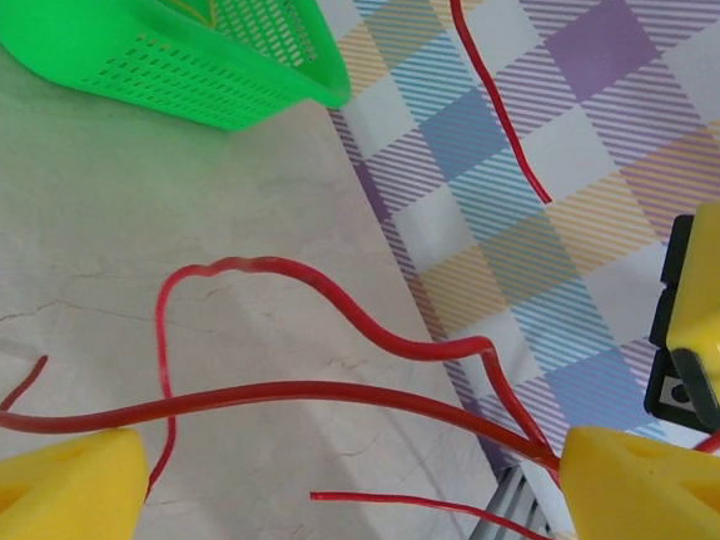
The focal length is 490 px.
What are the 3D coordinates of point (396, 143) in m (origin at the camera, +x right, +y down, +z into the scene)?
(0.049, -0.171, 0.664)

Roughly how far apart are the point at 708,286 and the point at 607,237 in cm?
50.5

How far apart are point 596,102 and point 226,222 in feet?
1.46

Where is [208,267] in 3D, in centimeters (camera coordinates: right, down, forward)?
(-9.3, -0.2, 30.0)

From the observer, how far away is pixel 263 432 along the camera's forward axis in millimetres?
287

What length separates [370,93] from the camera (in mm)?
680

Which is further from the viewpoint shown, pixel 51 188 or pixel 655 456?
pixel 51 188

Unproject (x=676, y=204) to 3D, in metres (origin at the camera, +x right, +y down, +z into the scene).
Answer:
(0.335, -0.069, 0.523)

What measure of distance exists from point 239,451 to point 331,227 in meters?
0.26

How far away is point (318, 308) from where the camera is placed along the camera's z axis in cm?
39.6

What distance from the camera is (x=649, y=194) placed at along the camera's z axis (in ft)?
1.75

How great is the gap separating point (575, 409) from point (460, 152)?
0.34 m

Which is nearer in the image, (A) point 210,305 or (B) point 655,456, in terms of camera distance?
(B) point 655,456

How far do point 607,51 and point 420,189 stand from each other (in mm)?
261

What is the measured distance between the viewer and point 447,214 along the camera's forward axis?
0.64 meters

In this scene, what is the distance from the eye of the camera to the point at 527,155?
59.0 cm

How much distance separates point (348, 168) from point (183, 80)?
0.31 meters

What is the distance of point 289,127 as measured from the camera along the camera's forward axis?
1.660ft

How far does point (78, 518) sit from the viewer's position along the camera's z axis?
7.1 centimetres

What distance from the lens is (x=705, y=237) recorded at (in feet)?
0.33

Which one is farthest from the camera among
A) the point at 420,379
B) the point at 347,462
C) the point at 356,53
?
the point at 356,53

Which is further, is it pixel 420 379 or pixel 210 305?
pixel 420 379

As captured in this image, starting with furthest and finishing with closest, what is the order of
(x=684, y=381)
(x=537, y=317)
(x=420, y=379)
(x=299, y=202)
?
(x=537, y=317) → (x=420, y=379) → (x=299, y=202) → (x=684, y=381)
